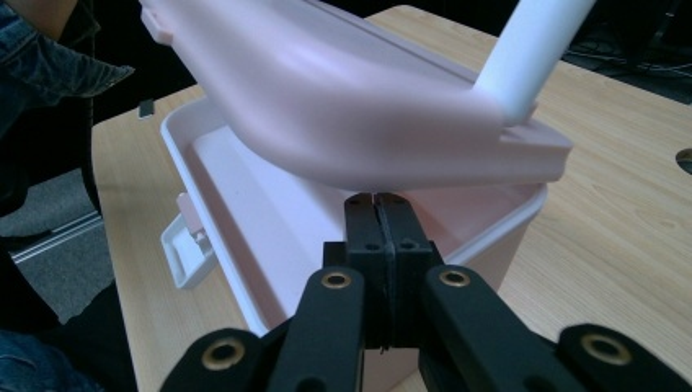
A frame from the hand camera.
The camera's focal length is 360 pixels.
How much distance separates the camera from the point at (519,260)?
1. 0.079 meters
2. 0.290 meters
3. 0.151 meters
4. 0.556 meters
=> 2
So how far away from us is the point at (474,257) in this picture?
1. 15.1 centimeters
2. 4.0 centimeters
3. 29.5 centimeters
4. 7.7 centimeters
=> 1
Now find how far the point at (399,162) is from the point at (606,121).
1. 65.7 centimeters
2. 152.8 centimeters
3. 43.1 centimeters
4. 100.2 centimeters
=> 3
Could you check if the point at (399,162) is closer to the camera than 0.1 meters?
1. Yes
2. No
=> 1
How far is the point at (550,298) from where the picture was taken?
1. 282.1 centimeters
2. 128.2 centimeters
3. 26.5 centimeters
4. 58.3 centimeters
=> 3
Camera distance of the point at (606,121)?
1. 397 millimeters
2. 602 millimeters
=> 1
